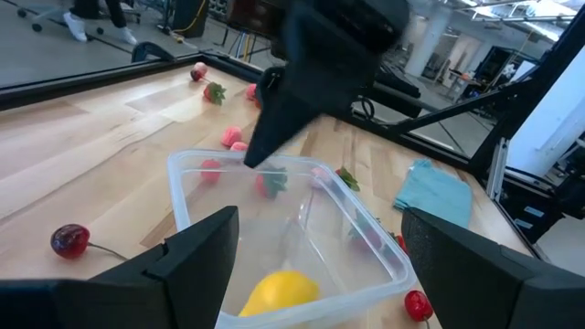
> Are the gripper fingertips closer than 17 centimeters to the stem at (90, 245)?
No
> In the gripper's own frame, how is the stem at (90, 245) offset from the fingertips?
Left by 18.1 centimeters, then down by 8.9 centimeters, then forward by 11.0 centimeters
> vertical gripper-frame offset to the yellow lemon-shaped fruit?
Down by 9.5 centimeters
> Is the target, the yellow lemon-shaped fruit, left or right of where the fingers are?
Left
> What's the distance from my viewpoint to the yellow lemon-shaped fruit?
About 20.7 centimeters
